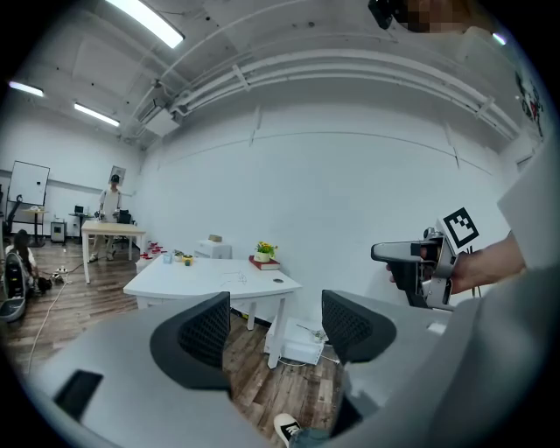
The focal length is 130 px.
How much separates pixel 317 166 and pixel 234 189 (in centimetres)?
97.3

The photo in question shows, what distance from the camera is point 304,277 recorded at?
1.186 meters

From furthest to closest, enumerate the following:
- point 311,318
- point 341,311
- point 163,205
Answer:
point 163,205 > point 311,318 > point 341,311

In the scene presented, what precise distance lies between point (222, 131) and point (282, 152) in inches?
47.31

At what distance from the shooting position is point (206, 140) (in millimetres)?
1855

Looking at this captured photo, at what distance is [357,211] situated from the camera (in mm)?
1074

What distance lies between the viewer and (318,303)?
3.682ft

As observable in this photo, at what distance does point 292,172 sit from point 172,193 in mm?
2261

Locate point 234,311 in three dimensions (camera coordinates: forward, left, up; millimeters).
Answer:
(1419, 565, -1068)

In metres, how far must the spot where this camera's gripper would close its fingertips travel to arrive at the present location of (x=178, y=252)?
1.045

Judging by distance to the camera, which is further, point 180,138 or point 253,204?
point 180,138

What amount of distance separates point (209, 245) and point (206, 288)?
0.740 metres

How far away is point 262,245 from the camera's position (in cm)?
106.7

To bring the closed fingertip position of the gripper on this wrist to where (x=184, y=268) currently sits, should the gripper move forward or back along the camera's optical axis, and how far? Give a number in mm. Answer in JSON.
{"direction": "forward", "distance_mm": 623}

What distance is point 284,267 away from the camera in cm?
125.6

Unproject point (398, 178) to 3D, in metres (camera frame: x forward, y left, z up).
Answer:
(0.953, -1.105, 0.428)

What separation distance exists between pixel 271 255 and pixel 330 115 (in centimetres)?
165.6

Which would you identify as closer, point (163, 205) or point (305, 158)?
point (305, 158)

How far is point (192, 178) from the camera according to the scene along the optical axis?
186.7 cm

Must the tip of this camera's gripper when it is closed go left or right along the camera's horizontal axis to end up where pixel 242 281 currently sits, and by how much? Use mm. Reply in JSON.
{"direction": "left", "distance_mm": 228}

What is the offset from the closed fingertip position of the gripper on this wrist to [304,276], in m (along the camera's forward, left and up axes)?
(1.079, -0.219, -0.431)

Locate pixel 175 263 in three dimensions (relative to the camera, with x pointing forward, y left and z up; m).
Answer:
(0.764, 0.728, -0.273)

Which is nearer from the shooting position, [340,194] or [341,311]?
[341,311]

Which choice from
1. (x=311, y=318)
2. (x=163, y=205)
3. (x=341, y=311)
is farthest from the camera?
(x=163, y=205)

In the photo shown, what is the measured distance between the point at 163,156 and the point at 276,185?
333.7 cm

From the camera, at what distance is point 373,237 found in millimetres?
1013

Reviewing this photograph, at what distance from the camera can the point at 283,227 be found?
128.8 cm
